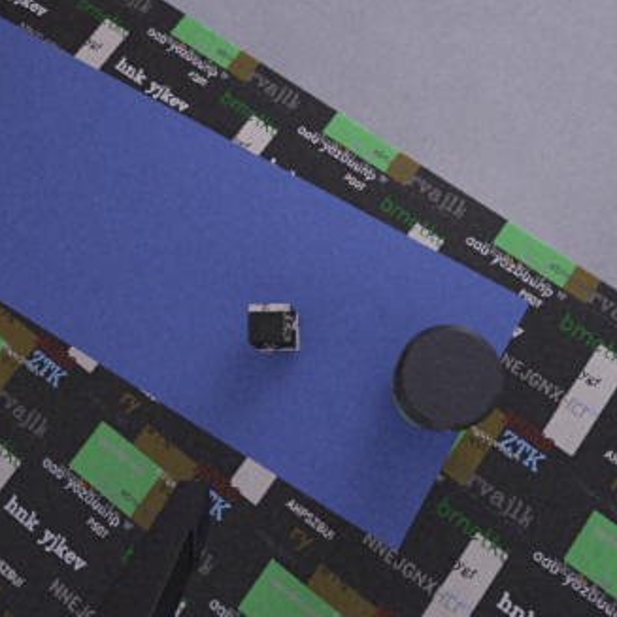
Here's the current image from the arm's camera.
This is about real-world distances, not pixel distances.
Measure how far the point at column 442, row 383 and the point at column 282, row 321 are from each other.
5 in
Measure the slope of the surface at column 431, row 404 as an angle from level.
1 deg
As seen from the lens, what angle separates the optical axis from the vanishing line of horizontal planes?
79 deg
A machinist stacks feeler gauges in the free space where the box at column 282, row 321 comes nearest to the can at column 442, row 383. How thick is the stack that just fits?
3 in
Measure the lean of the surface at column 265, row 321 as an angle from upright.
90 deg
